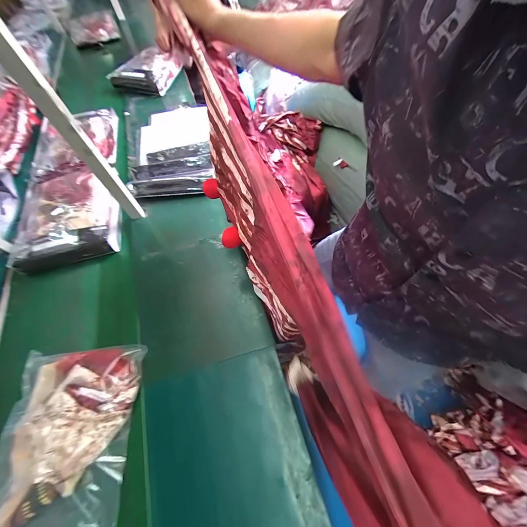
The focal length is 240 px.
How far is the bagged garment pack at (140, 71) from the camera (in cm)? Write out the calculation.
Edge pixels: (108, 74), (178, 74)
True size ≈ 39.3 cm
Size in pixels = 178 - 108 = 70 px
Distance = focal length · true size / size in pixels = 240 · 39.3 / 70 = 134.7 cm
